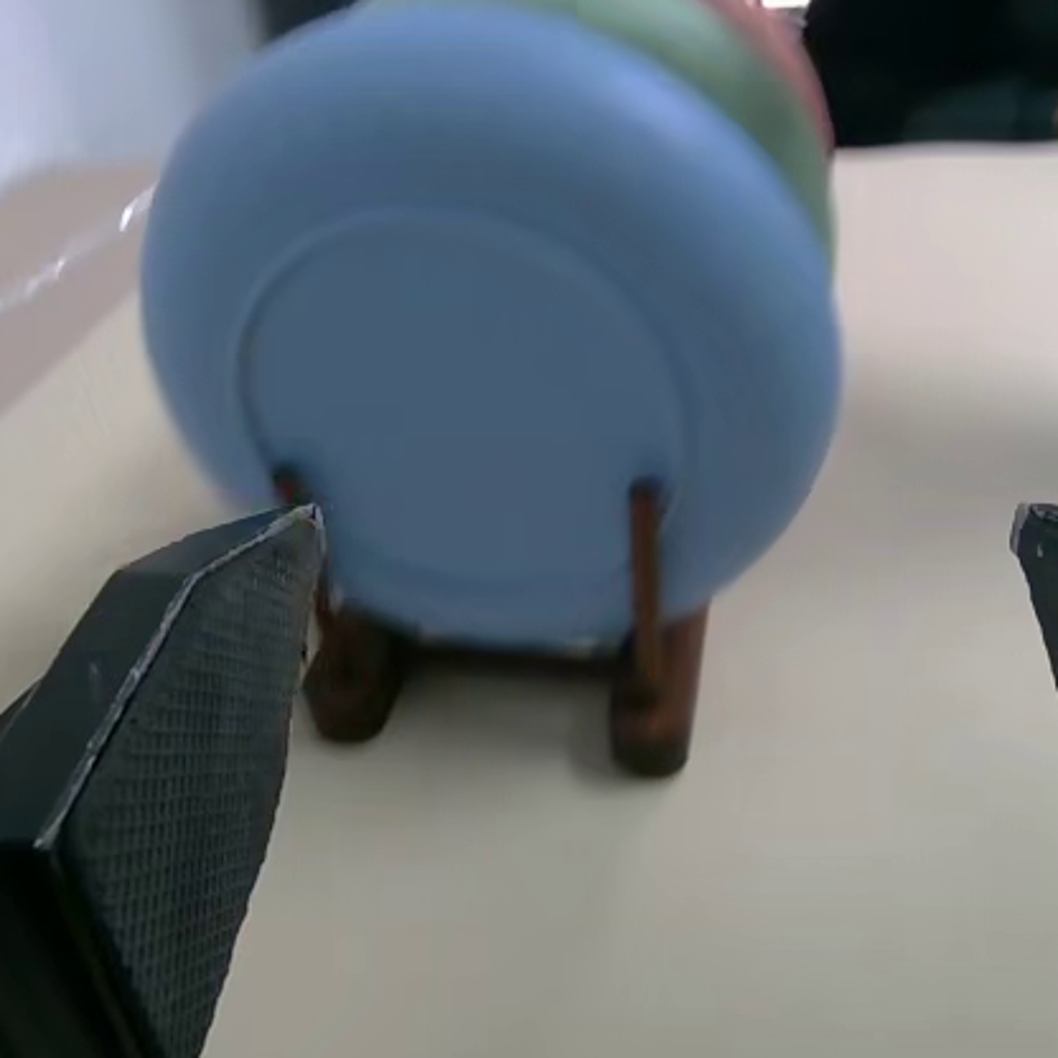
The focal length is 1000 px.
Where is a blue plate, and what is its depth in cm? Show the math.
Location: (487, 359)
Edges: (226, 89), (762, 550)
Apparent size = √((762 − 226)² + (550 − 89)²) = 707 px
Real size ≈ 17.5 cm
Distance from the camera = focal length × real size ÷ apparent size = 1000 × 17.5 ÷ 707 = 24.8 cm
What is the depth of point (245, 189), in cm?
22.8
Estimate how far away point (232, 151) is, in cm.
22.7
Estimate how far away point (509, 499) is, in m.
0.27
